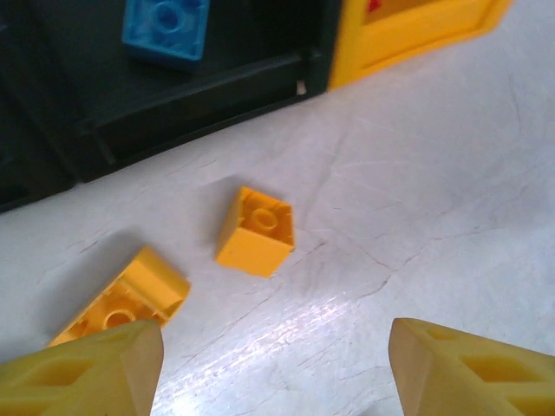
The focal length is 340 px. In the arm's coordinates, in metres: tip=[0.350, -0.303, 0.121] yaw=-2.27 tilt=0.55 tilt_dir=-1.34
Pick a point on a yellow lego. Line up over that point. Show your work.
Yellow lego: at (257, 238)
Where the gripper would land: (211, 270)
Offset right in the image: about 0.017 m
Offset up in the image: about 0.019 m
Image right, in the arm's axes = (cos(yaw), sin(yaw)) = (cos(-2.27), sin(-2.27)) = (-0.644, -0.765)
Image up, in the arm's axes = (-sin(yaw), cos(yaw)) = (0.765, -0.644)
Move = offset right * image right + offset up * image up = 0.017 * (-0.644, -0.765) + 0.019 * (0.765, -0.644) = (0.004, -0.025) m
Goal = tip + move = (0.350, -0.303) + (0.004, -0.025) = (0.354, -0.328) m
Distance to move = sqrt(0.004^2 + (-0.025)^2) = 0.025 m
Lined up before the move (within 0.02 m)? 0.025 >= 0.02, so no
